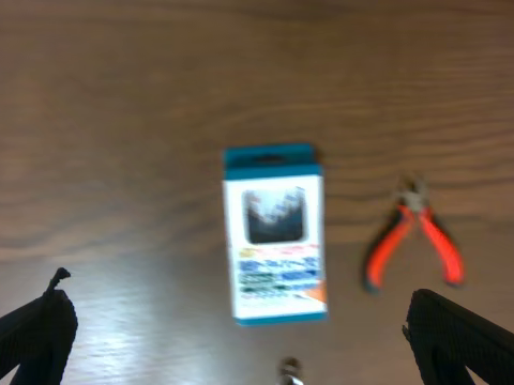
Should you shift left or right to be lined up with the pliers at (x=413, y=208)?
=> Right, that's it.
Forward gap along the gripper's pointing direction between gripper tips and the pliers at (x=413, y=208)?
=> Roughly 19.7 cm ahead of the tips.
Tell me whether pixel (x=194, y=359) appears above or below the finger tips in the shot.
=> In the shot, pixel (x=194, y=359) is below the finger tips.
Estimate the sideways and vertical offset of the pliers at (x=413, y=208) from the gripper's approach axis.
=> You'd move 15.2 cm to the right and 6.7 cm down.
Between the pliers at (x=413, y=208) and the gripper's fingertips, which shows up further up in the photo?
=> In the photo, the pliers at (x=413, y=208) appears further up.
